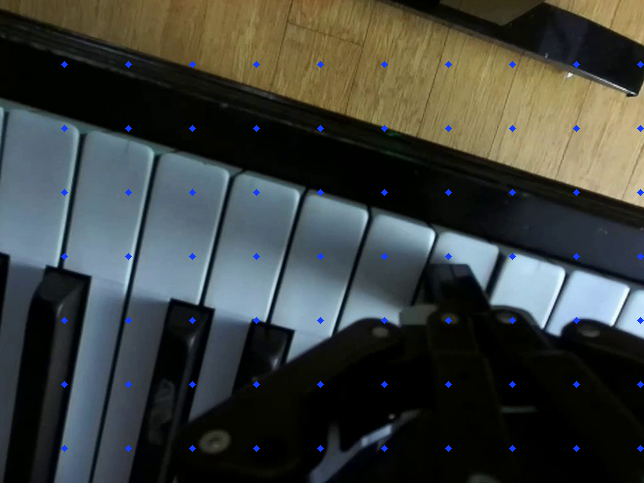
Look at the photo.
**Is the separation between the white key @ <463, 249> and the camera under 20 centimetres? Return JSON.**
{"value": true}

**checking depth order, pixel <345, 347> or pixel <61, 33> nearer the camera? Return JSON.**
{"value": "pixel <345, 347>"}

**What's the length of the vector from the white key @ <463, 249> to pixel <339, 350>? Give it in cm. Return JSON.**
{"value_cm": 7.2}

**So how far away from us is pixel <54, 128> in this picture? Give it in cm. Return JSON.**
{"value_cm": 16.0}

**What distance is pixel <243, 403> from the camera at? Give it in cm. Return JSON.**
{"value_cm": 9.6}

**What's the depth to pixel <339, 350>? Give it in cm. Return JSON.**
{"value_cm": 11.2}

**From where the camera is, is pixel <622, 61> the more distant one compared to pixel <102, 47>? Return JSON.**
{"value": true}

